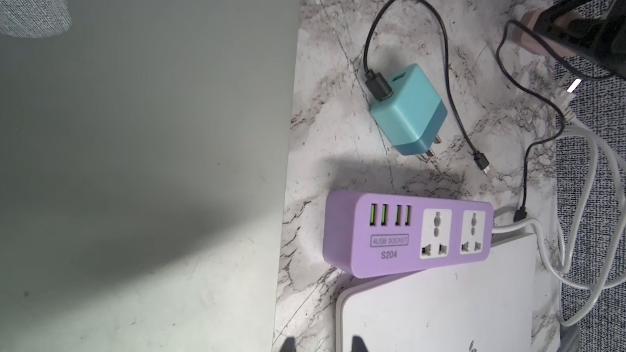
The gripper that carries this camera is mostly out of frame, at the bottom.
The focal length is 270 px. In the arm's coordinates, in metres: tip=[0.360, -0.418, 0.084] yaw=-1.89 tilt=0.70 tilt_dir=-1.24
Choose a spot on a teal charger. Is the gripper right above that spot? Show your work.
Teal charger: at (410, 113)
Spot straight below the gripper: (258, 294)
Offset right in the picture ≈ 0.101 m
Offset up in the picture ≈ 0.098 m
Picture right, in the arm's axes = (cos(yaw), sin(yaw)) = (cos(-1.89), sin(-1.89)) = (-0.314, -0.949)
Picture up, in the arm's axes = (-sin(yaw), cos(yaw)) = (0.949, -0.314)
Move = offset right × picture right + offset up × picture up = 0.101 × (-0.314, -0.949) + 0.098 × (0.949, -0.314) = (0.061, -0.127) m
Goal = tip + move = (0.360, -0.418) + (0.061, -0.127) = (0.421, -0.545) m
Length of the move = √(0.061² + (-0.127)²) = 0.141 m
Lined up (within 0.02 m)? 0.141 ≥ 0.02, so no
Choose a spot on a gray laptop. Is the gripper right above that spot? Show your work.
Gray laptop: at (110, 133)
Spot straight below the gripper: (258, 294)
Offset right in the picture ≈ -0.060 m
Offset up in the picture ≈ 0.074 m
Picture right, in the arm's axes = (cos(yaw), sin(yaw)) = (cos(-1.89), sin(-1.89)) = (-0.314, -0.949)
Picture up, in the arm's axes = (-sin(yaw), cos(yaw)) = (0.949, -0.314)
Move = offset right × picture right + offset up × picture up = -0.060 × (-0.314, -0.949) + 0.074 × (0.949, -0.314) = (0.089, 0.034) m
Goal = tip + move = (0.360, -0.418) + (0.089, 0.034) = (0.449, -0.384) m
Length of the move = √(0.089² + 0.034²) = 0.095 m
Lined up (within 0.02 m)? 0.095 ≥ 0.02, so no
